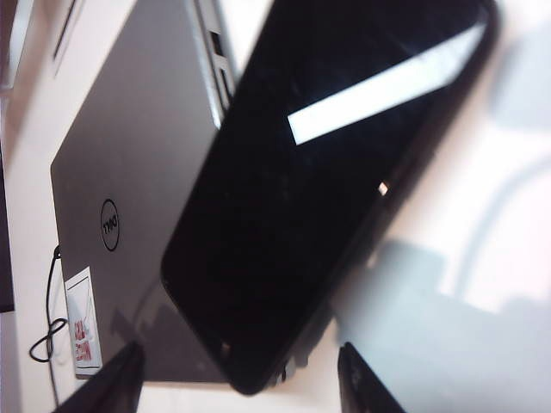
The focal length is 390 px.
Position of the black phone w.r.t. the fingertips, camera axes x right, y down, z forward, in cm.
3.2, -7.5, 2.9

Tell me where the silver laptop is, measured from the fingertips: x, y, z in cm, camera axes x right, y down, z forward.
-8.9, -7.2, 16.4

